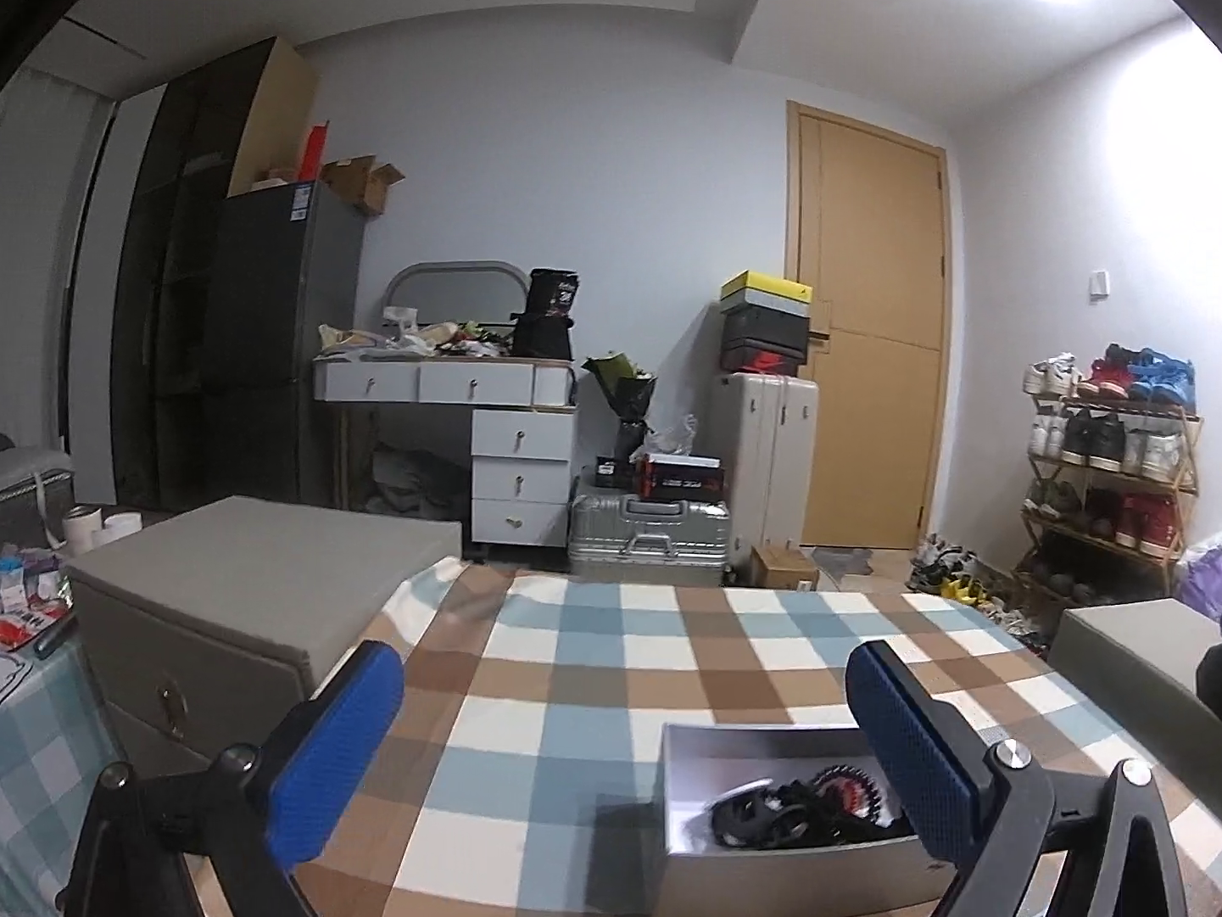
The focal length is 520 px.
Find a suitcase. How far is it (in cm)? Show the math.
Position in the image: (624, 537)
Edges: (570, 529), (727, 550)
Size in the image = √((727 - 570)² + (550 - 529)²) = 158 px
Real size ≈ 47.3 cm
Depth = focal length × real size / size in the image = 520 × 47.3 / 158 = 155.7 cm
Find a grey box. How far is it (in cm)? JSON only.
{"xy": [705, 886], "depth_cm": 17.6}
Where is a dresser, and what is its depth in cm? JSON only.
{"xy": [521, 399], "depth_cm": 165.8}
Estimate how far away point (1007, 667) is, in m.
0.429
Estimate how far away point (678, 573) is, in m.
1.544
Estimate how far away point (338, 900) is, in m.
0.168
